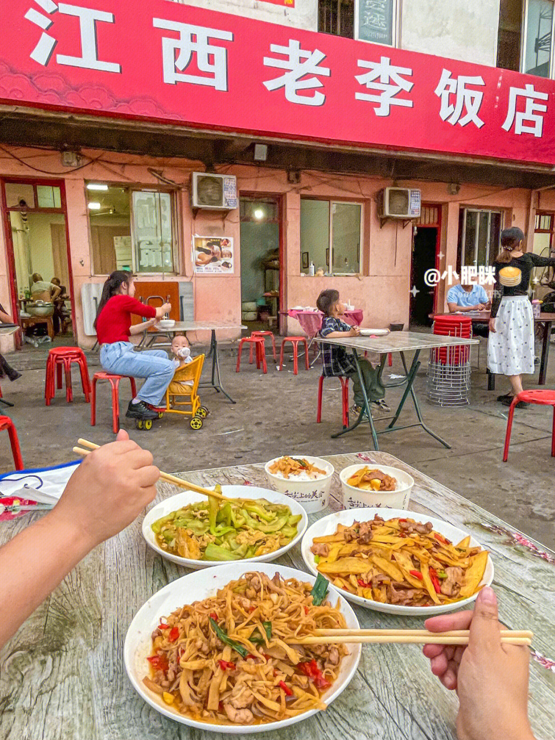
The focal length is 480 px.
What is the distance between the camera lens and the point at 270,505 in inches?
57.9

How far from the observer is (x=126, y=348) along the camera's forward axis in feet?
16.2

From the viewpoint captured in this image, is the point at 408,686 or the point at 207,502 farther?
the point at 207,502

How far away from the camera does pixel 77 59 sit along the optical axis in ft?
20.5

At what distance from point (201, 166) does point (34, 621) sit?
365 inches

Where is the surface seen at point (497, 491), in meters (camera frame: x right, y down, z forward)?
(1.57, 0.87, 3.42)

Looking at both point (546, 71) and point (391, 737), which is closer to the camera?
point (391, 737)

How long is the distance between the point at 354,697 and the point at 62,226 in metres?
16.0

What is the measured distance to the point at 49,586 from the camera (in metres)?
0.73

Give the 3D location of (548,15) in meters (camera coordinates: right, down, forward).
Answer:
(6.17, -8.07, 10.94)

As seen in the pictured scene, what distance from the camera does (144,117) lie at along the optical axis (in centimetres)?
674

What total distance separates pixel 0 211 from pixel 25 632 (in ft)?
28.4

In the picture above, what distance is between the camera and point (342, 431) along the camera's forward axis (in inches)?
182

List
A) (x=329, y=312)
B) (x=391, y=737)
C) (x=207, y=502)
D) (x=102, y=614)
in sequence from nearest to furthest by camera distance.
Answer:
(x=391, y=737), (x=102, y=614), (x=207, y=502), (x=329, y=312)

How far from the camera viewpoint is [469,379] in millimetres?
5941

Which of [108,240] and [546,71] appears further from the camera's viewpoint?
[108,240]

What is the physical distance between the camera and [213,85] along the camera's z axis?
7000 mm

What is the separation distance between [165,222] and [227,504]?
8826 millimetres

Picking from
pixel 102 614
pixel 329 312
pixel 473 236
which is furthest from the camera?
pixel 473 236

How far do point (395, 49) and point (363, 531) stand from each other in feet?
29.4

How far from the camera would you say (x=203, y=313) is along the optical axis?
9.59 metres

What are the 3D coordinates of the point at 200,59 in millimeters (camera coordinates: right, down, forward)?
(-1110, -4453, 6883)

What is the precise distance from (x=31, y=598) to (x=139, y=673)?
0.92 ft
